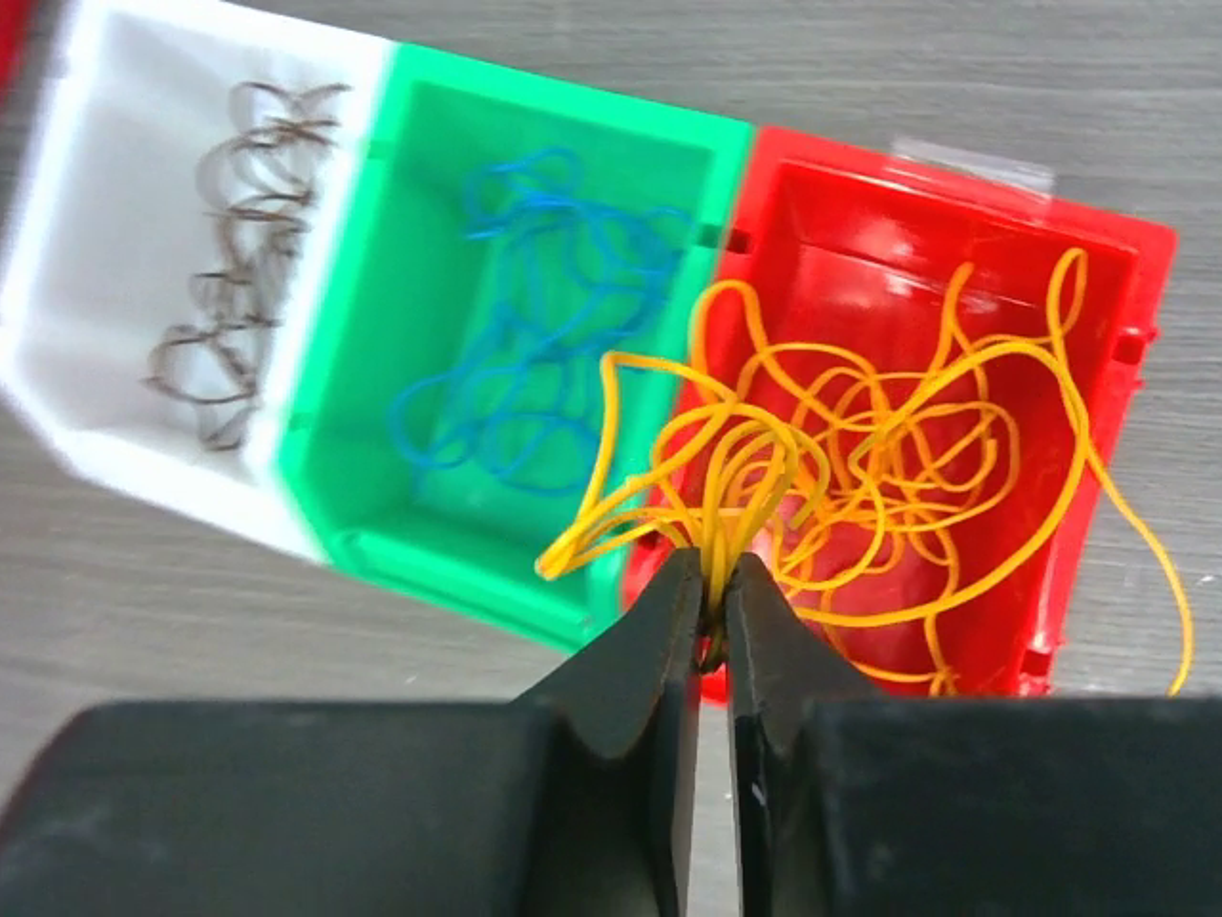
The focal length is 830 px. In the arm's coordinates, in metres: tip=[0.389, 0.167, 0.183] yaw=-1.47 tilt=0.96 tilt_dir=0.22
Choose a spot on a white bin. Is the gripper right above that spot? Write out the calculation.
White bin: at (109, 228)
Where the gripper would land: (710, 568)
Gap right in the picture: about -0.246 m
Gap up in the picture: about 0.119 m
Picture right, in the arm's axes = (cos(yaw), sin(yaw)) = (cos(-1.47), sin(-1.47)) = (0.101, -0.995)
Picture up, in the arm's axes = (-sin(yaw), cos(yaw)) = (0.995, 0.101)
Move = gap right * picture right + gap up * picture up = -0.246 * (0.101, -0.995) + 0.119 * (0.995, 0.101) = (0.094, 0.257) m
New position = tip + move = (0.389, 0.167) + (0.094, 0.257) = (0.483, 0.424) m
Distance to move = sqrt(0.094^2 + 0.257^2) = 0.274 m
Lined up (within 0.02 m)? 0.274 >= 0.02, so no
